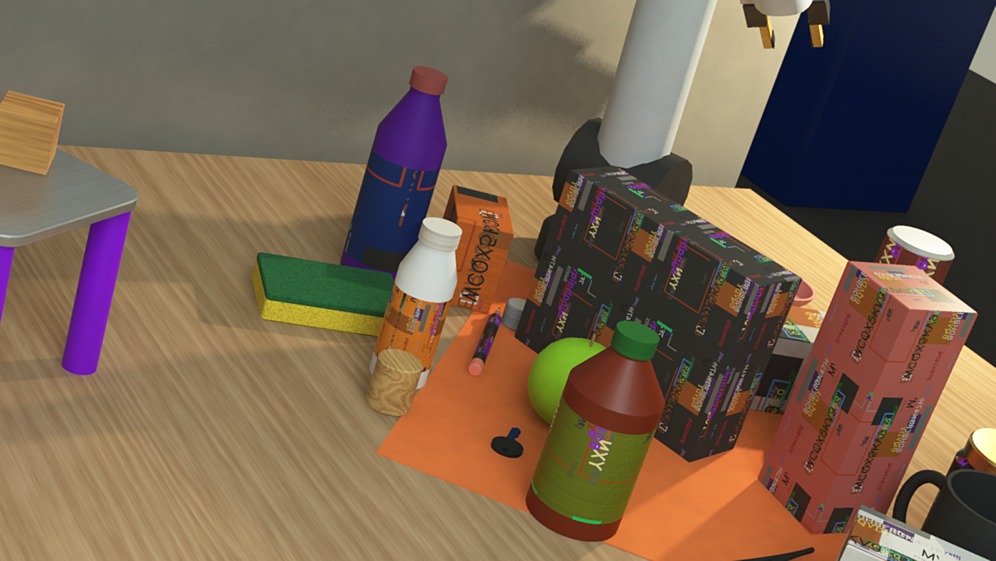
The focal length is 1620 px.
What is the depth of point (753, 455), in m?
1.298
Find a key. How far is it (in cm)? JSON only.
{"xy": [508, 444], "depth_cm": 119.2}
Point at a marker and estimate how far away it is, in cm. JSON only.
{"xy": [484, 344], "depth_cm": 131.3}
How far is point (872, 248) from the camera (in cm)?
420.9
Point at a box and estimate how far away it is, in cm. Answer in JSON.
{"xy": [864, 394], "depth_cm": 116.7}
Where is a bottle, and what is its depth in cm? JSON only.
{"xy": [599, 438], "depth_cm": 107.5}
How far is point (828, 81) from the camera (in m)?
4.186
